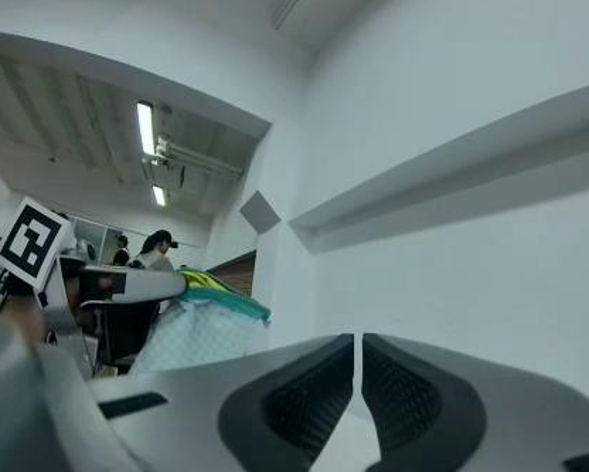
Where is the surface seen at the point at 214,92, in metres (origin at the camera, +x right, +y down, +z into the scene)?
(-0.541, -0.864, 1.205)

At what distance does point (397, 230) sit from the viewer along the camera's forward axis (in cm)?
68.1

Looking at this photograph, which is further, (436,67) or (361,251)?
(361,251)

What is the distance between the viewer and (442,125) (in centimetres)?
41.5

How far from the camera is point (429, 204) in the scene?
57.8 centimetres

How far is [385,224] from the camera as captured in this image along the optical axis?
28.98 inches

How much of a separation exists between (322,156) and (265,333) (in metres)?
0.92

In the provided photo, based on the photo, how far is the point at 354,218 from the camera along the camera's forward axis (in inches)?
35.98

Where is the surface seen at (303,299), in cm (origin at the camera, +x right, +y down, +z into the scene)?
(4.0, 33.5, 112.1)

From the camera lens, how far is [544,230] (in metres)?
0.27

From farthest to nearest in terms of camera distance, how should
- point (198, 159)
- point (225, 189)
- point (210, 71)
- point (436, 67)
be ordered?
point (225, 189)
point (198, 159)
point (210, 71)
point (436, 67)

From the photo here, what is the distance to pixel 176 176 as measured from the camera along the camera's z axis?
405.0 centimetres

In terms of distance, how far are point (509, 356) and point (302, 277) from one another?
0.96 meters

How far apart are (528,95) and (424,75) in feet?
1.21

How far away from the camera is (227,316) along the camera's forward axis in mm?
250

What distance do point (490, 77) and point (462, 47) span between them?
194 millimetres

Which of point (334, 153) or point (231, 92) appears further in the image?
point (231, 92)

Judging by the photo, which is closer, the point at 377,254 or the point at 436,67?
the point at 436,67

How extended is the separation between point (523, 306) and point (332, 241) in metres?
0.82

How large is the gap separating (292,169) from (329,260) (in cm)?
58.9

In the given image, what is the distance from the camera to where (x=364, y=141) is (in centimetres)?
70.4

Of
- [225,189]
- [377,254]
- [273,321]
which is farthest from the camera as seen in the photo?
[225,189]

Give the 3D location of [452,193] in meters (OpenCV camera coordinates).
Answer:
(0.458, -0.127, 0.508)
